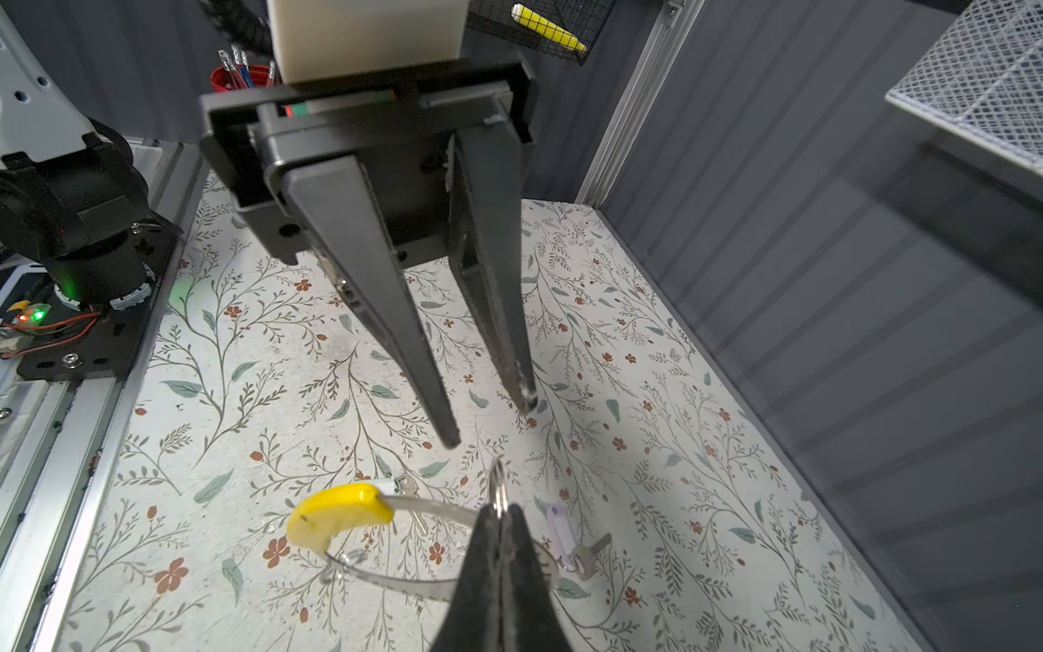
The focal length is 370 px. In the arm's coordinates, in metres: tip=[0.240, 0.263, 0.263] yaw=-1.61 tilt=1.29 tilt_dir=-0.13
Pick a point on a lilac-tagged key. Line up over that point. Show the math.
Lilac-tagged key: at (563, 537)
Going straight down, the gripper lands: below the picture
Error right in the picture ≈ 0.143 m
Error up in the picture ≈ 0.081 m
Picture right, in the arm's axes = (cos(yaw), sin(yaw)) = (cos(-1.61), sin(-1.61)) = (-0.039, -0.999)
Picture up, in the arm's axes = (-sin(yaw), cos(yaw)) = (0.999, -0.039)
Move = error right * picture right + error up * picture up = 0.143 * (-0.039, -0.999) + 0.081 * (0.999, -0.039) = (0.075, -0.146) m
Goal = tip + move = (0.240, 0.263) + (0.075, -0.146) = (0.315, 0.117) m
Distance to move = sqrt(0.075^2 + (-0.146)^2) = 0.164 m
Lined up before the move (within 0.02 m)? 0.164 >= 0.02, so no
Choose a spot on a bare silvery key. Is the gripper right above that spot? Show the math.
Bare silvery key: at (407, 485)
Going straight down, the gripper lands: below the picture
Error right in the picture ≈ -0.008 m
Error up in the picture ≈ 0.111 m
Picture right, in the arm's axes = (cos(yaw), sin(yaw)) = (cos(-1.61), sin(-1.61)) = (-0.039, -0.999)
Picture up, in the arm's axes = (-sin(yaw), cos(yaw)) = (0.999, -0.039)
Move = error right * picture right + error up * picture up = -0.008 * (-0.039, -0.999) + 0.111 * (0.999, -0.039) = (0.111, 0.004) m
Goal = tip + move = (0.240, 0.263) + (0.111, 0.004) = (0.351, 0.267) m
Distance to move = sqrt(0.111^2 + 0.004^2) = 0.111 m
Lined up (within 0.02 m)? 0.111 >= 0.02, so no
